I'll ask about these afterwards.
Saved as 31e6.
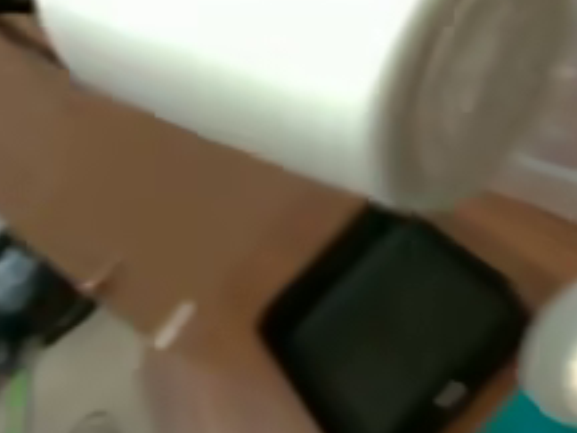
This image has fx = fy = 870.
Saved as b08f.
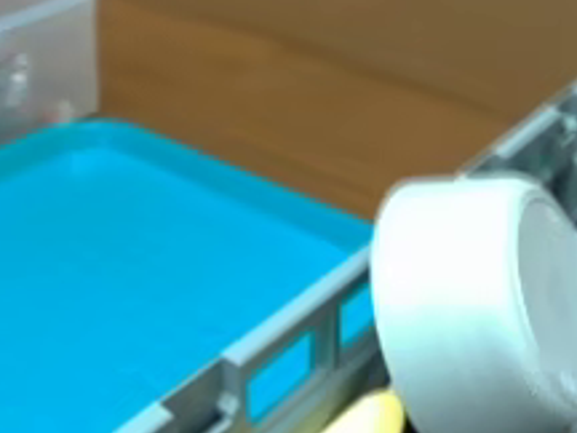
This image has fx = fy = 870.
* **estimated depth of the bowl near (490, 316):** 28.3 centimeters
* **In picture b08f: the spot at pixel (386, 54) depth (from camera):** 73.8 centimeters
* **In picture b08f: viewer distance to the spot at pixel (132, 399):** 40.9 centimeters
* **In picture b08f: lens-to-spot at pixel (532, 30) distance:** 64.0 centimeters
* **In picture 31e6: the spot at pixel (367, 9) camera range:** 12.9 centimeters
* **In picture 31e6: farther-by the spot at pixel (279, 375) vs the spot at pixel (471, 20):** 70.2 centimeters
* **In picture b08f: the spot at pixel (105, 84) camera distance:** 72.7 centimeters
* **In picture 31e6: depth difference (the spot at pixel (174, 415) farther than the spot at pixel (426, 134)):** 77.4 centimeters
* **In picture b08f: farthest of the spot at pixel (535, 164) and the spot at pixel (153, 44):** the spot at pixel (153, 44)
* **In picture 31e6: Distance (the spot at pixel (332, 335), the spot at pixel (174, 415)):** 21.4 centimeters
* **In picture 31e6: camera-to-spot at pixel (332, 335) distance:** 81.2 centimeters
